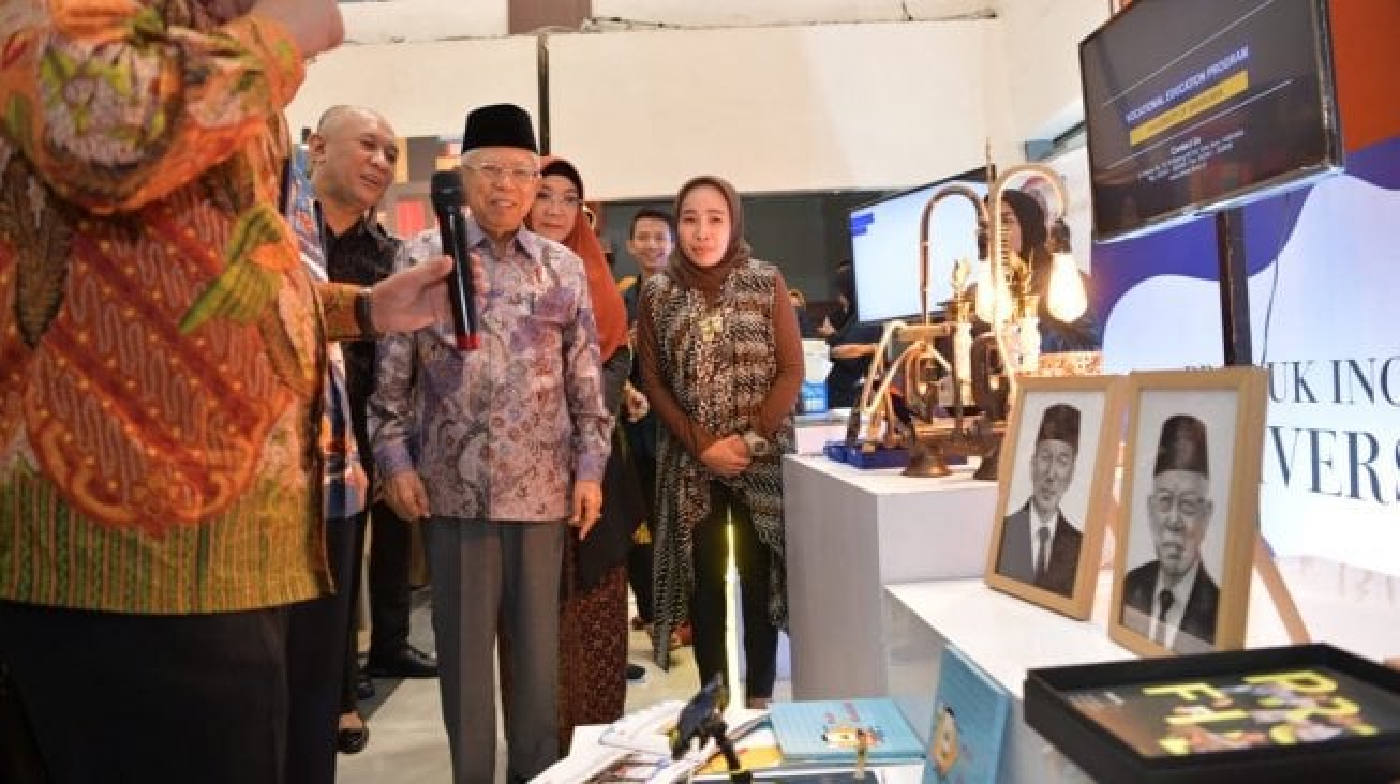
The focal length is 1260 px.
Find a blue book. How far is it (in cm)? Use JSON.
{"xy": [843, 731], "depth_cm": 178.8}
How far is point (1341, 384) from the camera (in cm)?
266.8
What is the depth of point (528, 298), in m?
2.810
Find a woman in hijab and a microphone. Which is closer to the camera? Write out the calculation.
Woman in hijab: pixel (620, 487), depth ≈ 327.0 cm
Microphone: pixel (459, 255), depth ≈ 174.9 cm
Compare the depths: 174.9 < 327.0
Answer: microphone
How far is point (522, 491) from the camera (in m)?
2.745
